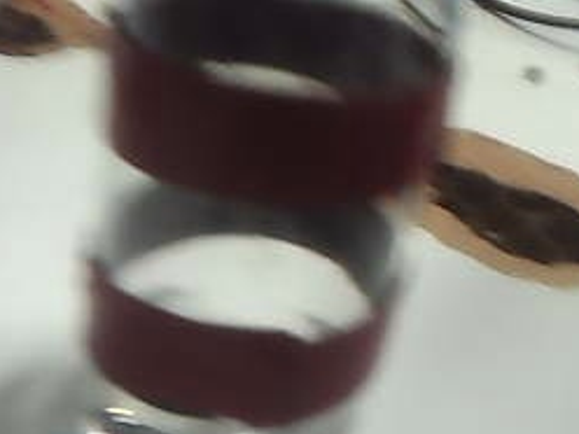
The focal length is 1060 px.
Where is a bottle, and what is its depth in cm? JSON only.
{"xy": [285, 15], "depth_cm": 16.2}
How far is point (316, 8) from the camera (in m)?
0.162
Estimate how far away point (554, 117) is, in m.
0.444
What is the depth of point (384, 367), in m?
0.291
